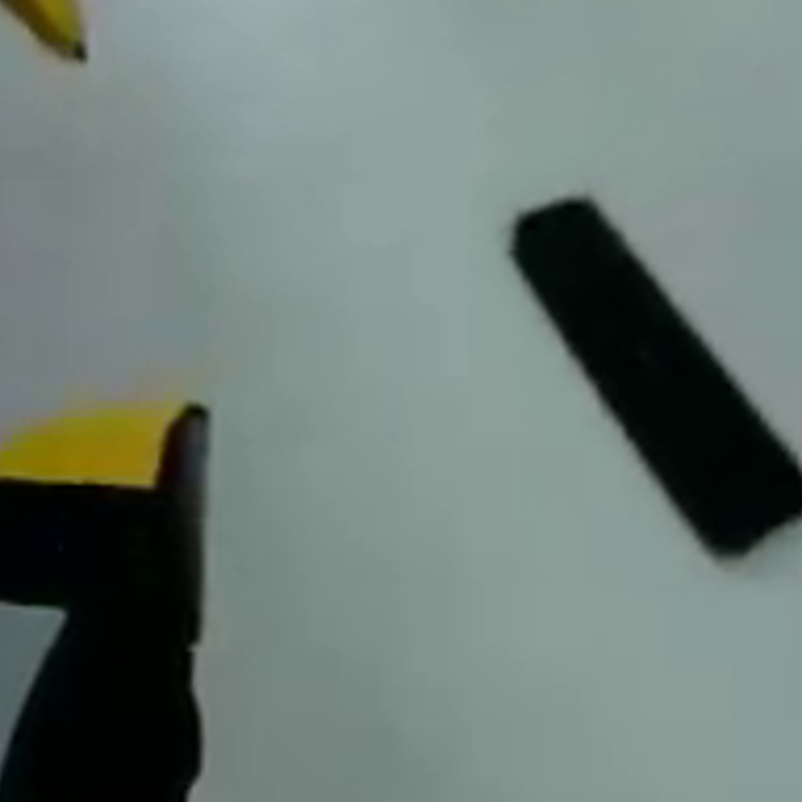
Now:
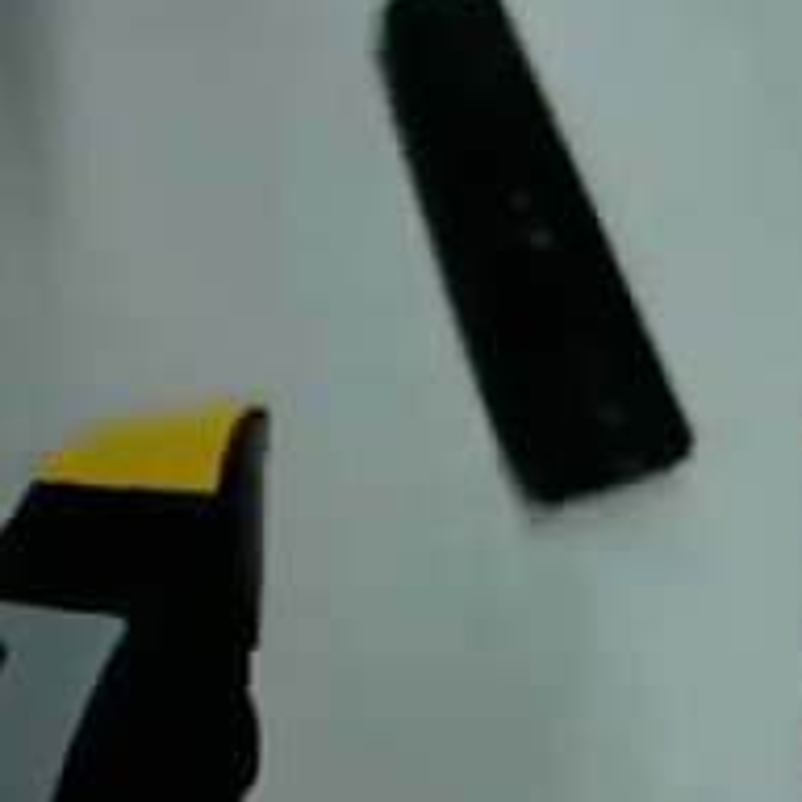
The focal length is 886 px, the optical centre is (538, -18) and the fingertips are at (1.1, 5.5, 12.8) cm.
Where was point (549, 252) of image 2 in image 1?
[652, 361]
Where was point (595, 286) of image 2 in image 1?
[705, 380]
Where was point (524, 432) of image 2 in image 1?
[695, 503]
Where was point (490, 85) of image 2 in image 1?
[603, 263]
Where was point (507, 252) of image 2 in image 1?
[630, 366]
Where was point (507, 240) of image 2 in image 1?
[626, 357]
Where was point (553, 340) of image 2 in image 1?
[698, 435]
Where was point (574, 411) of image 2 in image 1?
[723, 481]
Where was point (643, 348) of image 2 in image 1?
[754, 420]
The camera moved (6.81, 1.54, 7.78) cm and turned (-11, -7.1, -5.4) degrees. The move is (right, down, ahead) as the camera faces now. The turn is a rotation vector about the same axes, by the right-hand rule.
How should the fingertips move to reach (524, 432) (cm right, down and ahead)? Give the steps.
In image 1: (695, 503)
Lens distortion: too large to triangulate
Estimated depth ≈ 17.5 cm
Right of the camera ≈ -0.3 cm
Down from the camera ≈ 9.8 cm
From the fingertips = (right, down, depth) − fingertips = (-0.3, 9.8, 17.5) − (1.1, 5.5, 12.8) = (-1.4, 4.3, 4.7) cm
Would closing now pinch that exact spot? no
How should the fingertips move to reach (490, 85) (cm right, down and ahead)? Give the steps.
In image 1: (603, 263)
Lens distortion: small
Corrected for the turn = (603, 263) rotated by (11, 7.1, 5.4) degrees = (692, 97)
Shift in x = 692 − 490 = 202 px
Pixels from centre = 692 − 538 = 154 px
Depth = (focal length × move right − pixels from centre × move ahead) ÷ shift = (886 × 6.81 − 154 × 7.78) ÷ 202 = (6033.66 − 1198.12) ÷ 202 = 4835.54 ÷ 202 = 23.9 cm
Right of the camera = (x − centre x) × depth ÷ focal length = (490 − 538) × 23.9 ÷ 886 = -1.3 cm
Down from the camera = (y − centre y) × depth ÷ focal length = (85 − (-18)) × 23.9 ÷ 886 = 2.8 cm
From the fingertips = (right, down, depth) − fingertips = (-1.3, 2.8, 23.9) − (1.1, 5.5, 12.8) = (-2.4, -2.7, 11.1) cm
Would closing now pinch that exact spot? no
